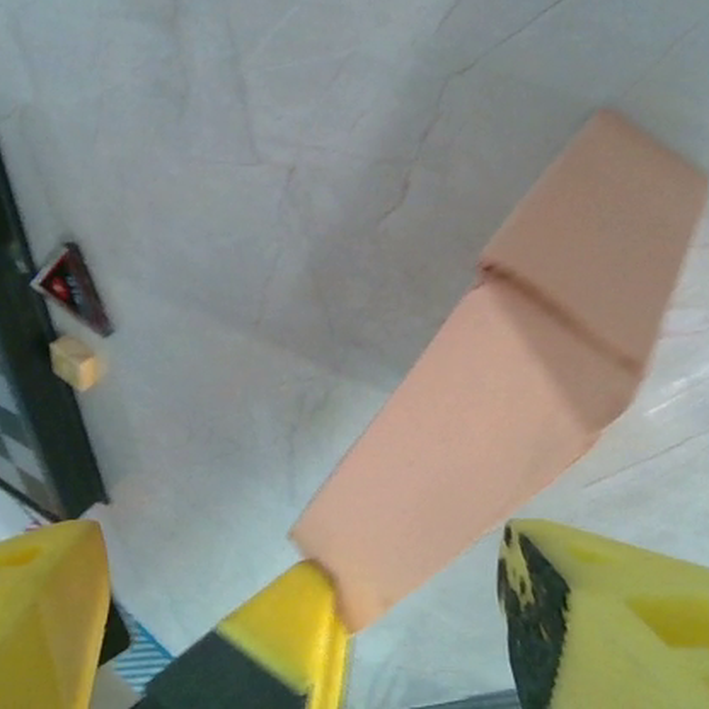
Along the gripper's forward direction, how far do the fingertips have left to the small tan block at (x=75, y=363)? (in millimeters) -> 333 millimeters.
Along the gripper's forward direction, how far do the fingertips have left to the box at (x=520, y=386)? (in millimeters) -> 52 millimeters.
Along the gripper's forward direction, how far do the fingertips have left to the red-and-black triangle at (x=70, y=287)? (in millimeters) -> 322 millimeters.
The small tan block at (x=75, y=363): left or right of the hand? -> Left.
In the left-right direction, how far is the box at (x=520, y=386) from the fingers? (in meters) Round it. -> 0.05 meters right.
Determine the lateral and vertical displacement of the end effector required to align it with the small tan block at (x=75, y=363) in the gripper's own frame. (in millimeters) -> 154 millimeters left, 174 millimeters down.
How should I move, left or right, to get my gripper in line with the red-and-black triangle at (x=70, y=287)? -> Left.
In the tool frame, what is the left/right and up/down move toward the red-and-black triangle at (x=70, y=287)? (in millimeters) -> 144 millimeters left, 109 millimeters down.
